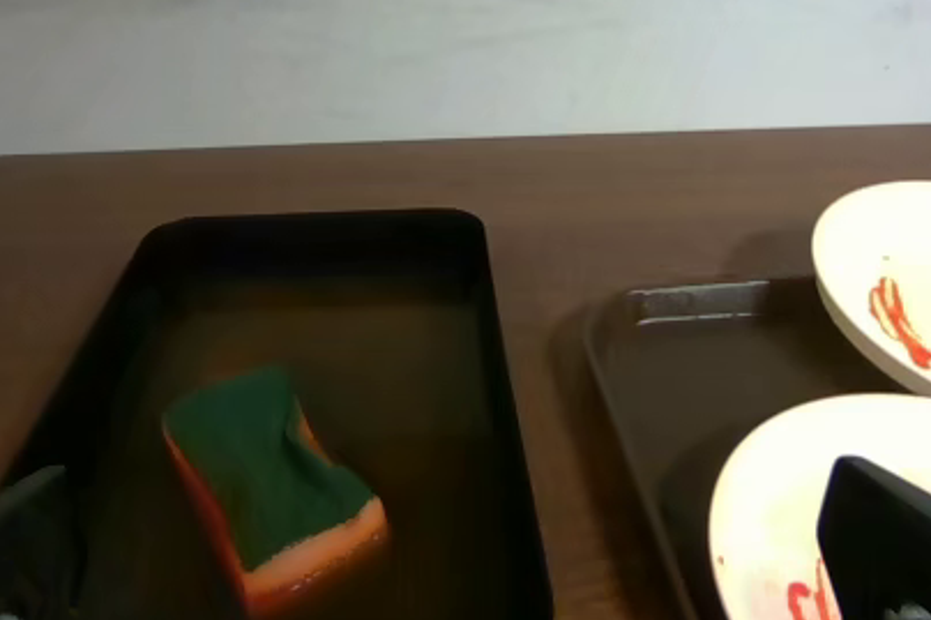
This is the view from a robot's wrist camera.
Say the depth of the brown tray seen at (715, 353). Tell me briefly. Around 15.1 inches.
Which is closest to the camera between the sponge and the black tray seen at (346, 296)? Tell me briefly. The sponge, by the look of it.
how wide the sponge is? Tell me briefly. Best guess: 1.9 inches.
